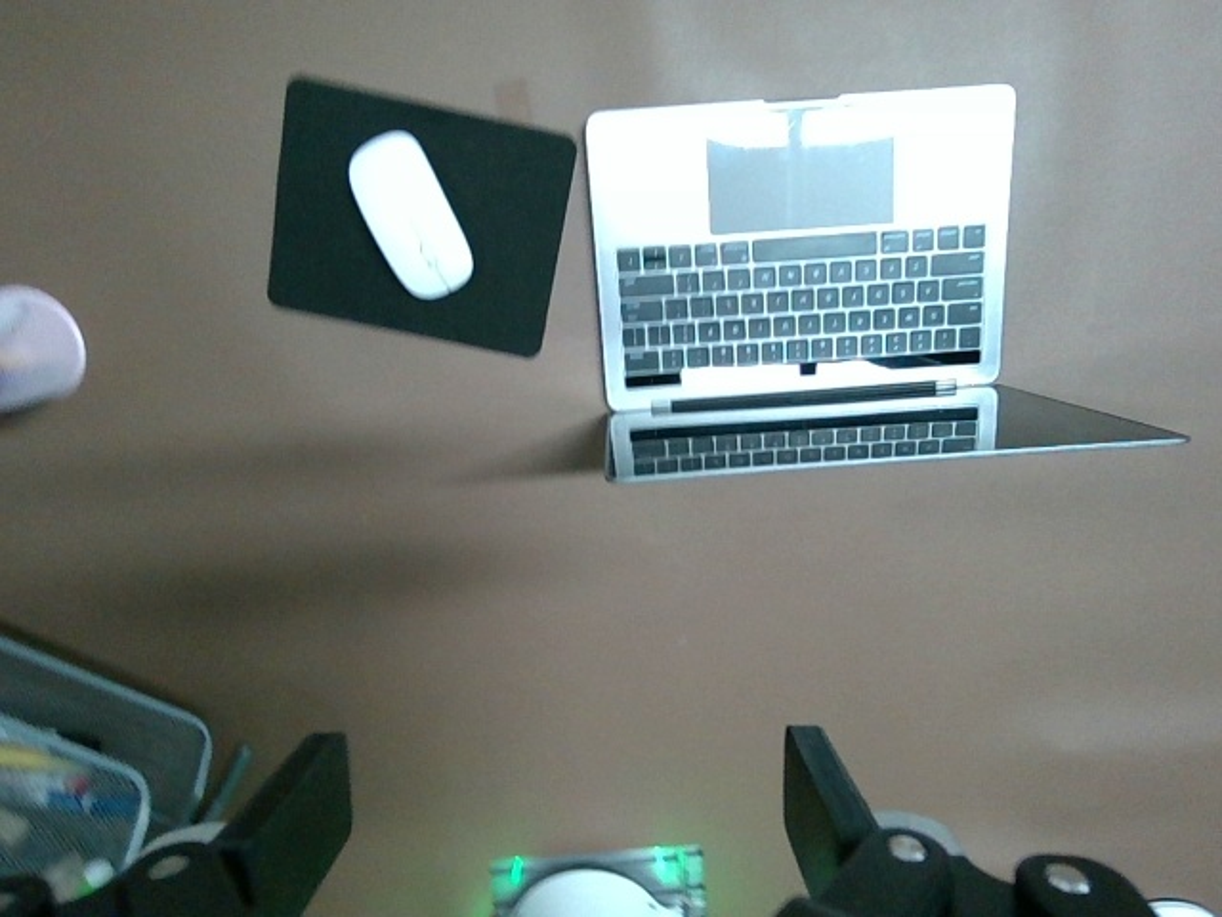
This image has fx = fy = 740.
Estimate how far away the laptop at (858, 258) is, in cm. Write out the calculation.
Actual span ≈ 30.0 cm
Opposite edges: (599, 276), (1004, 249)
Apparent span = √((1004 − 599)² + (276 − 249)²) = 406 px
Depth = focal length × actual span ÷ apparent span = 740 × 30.0 ÷ 406 = 54.7 cm
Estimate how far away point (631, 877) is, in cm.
68.7
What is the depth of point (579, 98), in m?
0.520
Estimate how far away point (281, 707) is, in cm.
63.6
